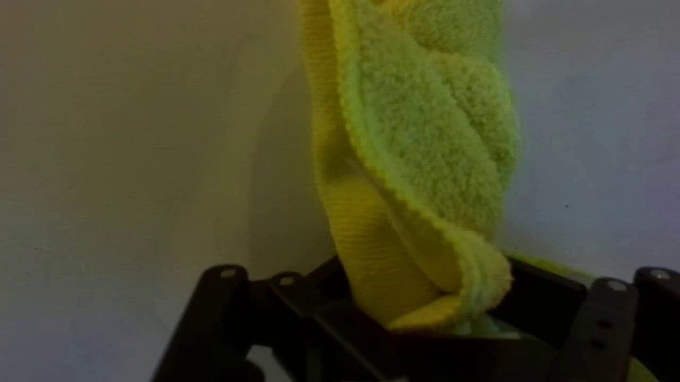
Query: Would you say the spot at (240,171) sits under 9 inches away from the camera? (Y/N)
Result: Y
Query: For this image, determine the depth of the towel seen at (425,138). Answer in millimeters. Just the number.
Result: 121
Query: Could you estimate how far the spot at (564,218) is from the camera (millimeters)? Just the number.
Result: 160
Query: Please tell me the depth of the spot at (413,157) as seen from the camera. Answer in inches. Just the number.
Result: 4.7
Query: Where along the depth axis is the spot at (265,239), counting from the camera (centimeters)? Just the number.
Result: 15.7
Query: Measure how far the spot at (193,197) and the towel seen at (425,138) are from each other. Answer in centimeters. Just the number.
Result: 9.3
